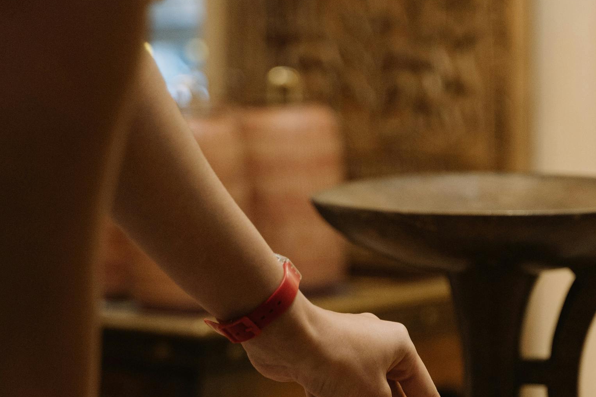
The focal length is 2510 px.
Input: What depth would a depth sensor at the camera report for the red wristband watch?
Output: Approx. 1.34 meters.
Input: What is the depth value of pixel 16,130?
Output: Approx. 0.90 meters.
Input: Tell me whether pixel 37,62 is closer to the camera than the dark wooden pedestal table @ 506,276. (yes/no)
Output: Yes.
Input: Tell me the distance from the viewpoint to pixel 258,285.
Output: Approx. 1.33 meters.
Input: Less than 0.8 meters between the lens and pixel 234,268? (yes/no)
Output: No.
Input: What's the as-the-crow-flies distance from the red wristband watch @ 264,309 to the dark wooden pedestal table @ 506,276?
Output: Approx. 0.45 meters.
